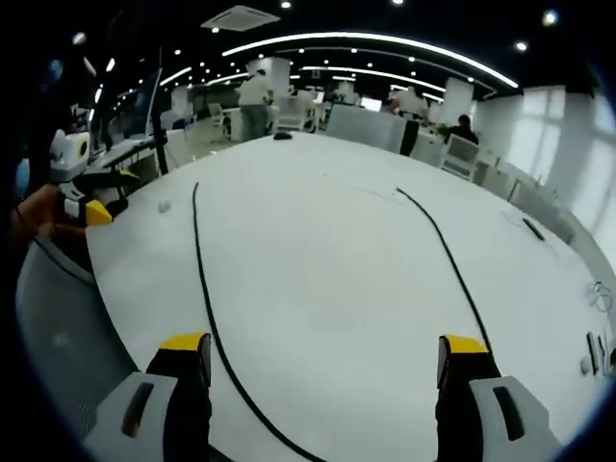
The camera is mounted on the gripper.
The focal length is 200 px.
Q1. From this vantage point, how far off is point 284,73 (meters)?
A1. 4.893 m

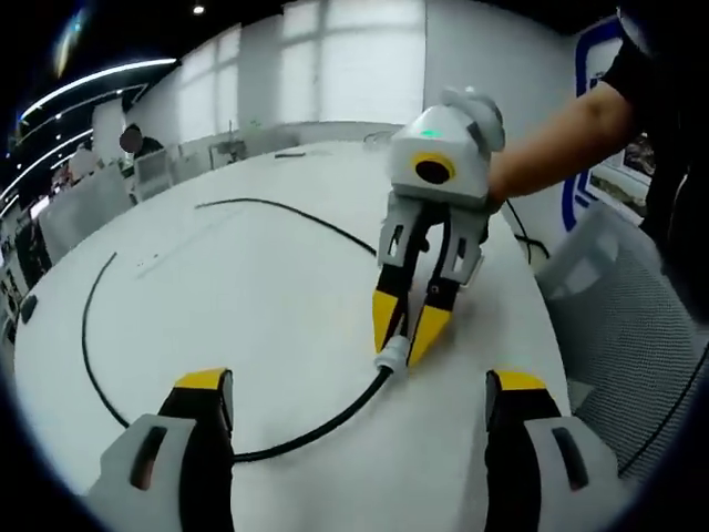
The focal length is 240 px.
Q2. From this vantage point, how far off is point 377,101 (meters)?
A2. 2.029 m

